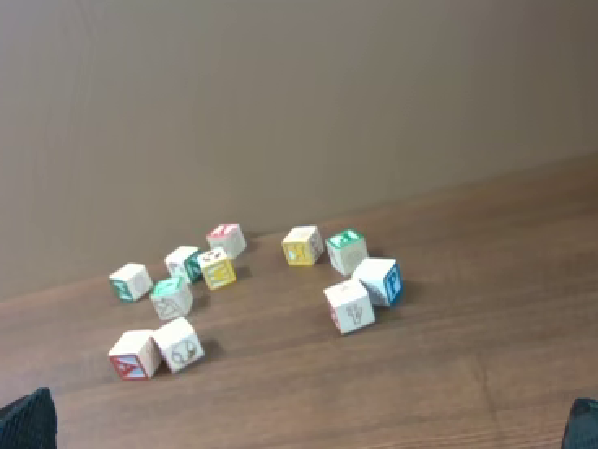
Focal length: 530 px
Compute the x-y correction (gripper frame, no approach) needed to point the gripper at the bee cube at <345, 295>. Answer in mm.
right: 26 mm and down: 155 mm

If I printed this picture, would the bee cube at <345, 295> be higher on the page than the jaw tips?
yes

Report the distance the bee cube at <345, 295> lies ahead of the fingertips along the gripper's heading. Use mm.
roughly 295 mm

